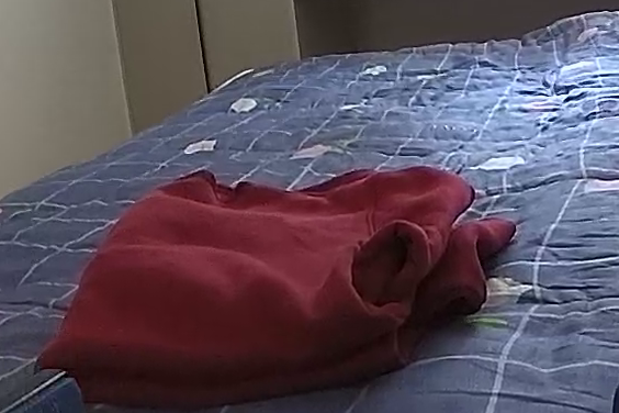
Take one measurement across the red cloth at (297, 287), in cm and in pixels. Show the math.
True size ≈ 22.4 cm
Edges: (76, 291), (485, 284)
Size in pixels = √((485 - 76)² + (291 - 284)²) = 409 px
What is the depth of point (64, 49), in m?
2.076
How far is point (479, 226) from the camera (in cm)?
49.5
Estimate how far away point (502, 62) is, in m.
1.367
